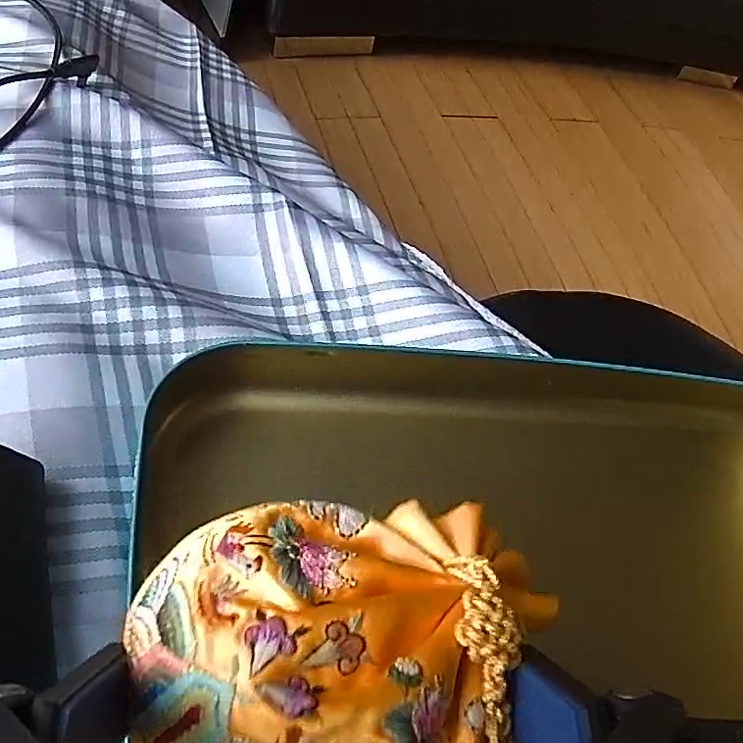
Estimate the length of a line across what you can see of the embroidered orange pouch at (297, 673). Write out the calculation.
Physical span ~ 6.8 cm
Opposite edges: (128, 659), (511, 691)
Span in pixels = sqrt((511 - 128)**2 + (691 - 659)**2) = 384 px
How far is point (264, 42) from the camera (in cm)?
97.4
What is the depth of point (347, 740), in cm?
11.7
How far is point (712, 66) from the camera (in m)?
1.096
